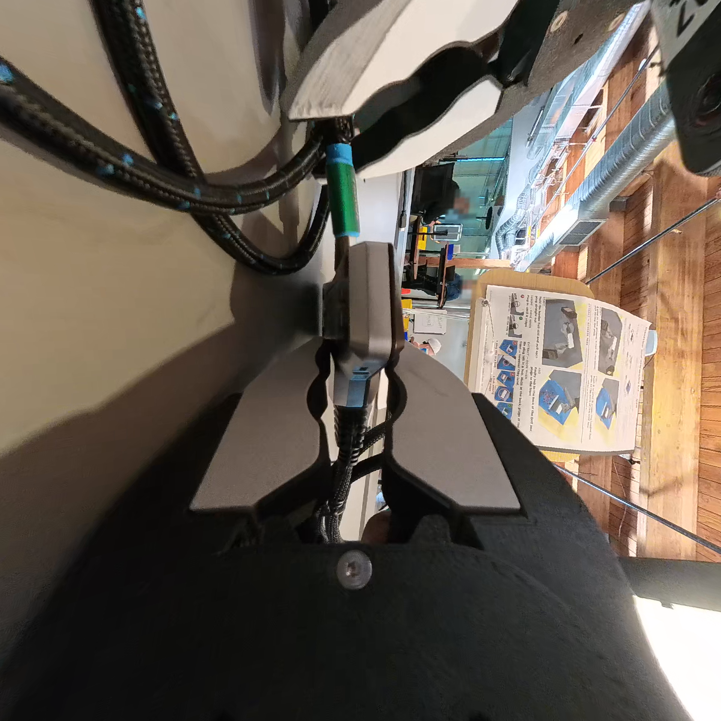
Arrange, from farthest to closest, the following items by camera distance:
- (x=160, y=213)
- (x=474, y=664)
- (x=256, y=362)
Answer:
(x=256, y=362), (x=160, y=213), (x=474, y=664)

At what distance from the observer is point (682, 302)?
9.492 feet

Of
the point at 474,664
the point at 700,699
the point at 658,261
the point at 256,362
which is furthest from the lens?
the point at 658,261

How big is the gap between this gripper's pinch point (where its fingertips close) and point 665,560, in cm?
69.1

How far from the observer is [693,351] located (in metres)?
2.822

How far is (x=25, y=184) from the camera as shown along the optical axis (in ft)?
0.153

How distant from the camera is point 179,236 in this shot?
7.6 centimetres

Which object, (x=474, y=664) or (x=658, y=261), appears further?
(x=658, y=261)

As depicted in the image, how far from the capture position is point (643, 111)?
8.784 ft

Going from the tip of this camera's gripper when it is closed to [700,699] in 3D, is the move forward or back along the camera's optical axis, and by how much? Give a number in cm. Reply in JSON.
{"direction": "forward", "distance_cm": 30.3}

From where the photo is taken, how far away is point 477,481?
0.068m

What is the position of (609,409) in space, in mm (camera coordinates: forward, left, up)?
(581, -479, -95)

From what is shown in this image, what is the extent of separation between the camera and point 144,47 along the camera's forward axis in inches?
2.22

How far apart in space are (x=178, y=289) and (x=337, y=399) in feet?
0.233

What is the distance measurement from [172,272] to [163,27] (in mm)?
52

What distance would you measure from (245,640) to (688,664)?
2.629 ft

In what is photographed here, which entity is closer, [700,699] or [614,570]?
[614,570]

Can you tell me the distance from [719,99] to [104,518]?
219 mm

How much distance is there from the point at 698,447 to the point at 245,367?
13.569ft

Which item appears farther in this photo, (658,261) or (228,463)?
(658,261)

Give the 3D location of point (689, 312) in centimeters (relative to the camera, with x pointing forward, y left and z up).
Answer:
(287.0, -312.3, 45.8)

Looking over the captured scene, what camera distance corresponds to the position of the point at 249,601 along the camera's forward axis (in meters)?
0.046

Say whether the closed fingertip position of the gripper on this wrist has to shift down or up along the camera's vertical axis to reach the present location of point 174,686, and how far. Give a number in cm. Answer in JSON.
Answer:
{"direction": "down", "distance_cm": 5.0}

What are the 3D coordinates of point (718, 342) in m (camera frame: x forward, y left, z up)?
(2.661, -3.150, 0.160)

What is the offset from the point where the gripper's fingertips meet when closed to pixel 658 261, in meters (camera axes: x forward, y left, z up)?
(2.836, -2.940, 0.963)

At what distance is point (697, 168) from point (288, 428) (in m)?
0.176

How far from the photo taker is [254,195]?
8.7cm
